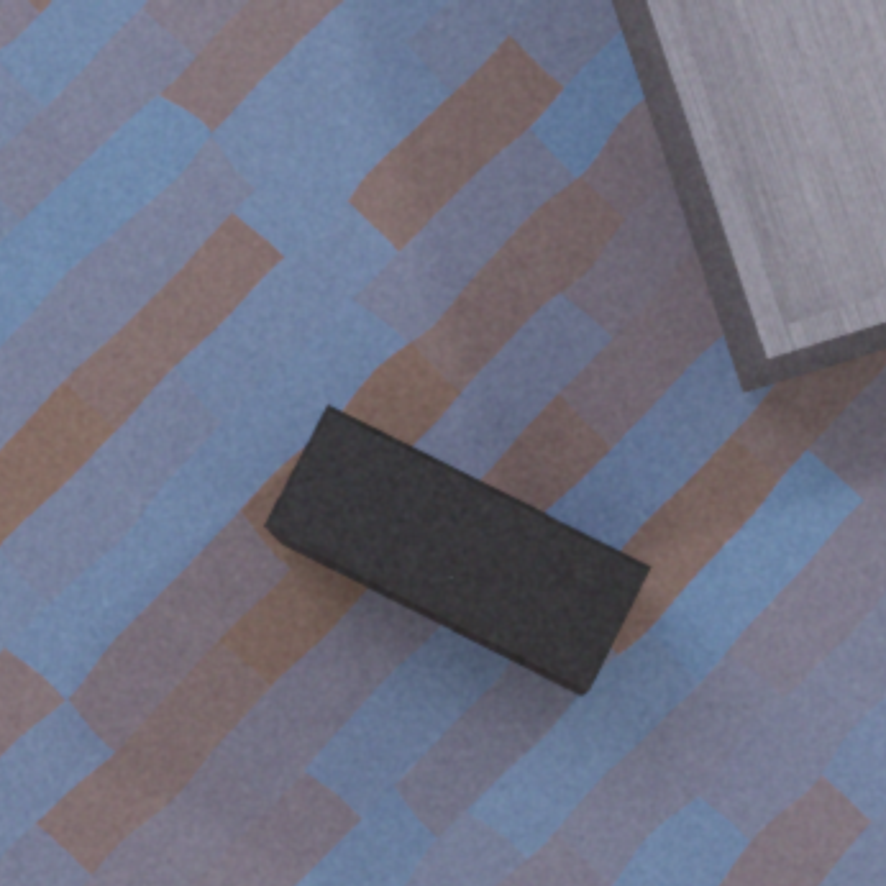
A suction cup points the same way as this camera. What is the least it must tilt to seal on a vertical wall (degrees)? 82
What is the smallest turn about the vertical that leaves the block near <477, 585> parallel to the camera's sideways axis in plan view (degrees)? 27
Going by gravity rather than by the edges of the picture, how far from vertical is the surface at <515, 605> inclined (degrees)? 90
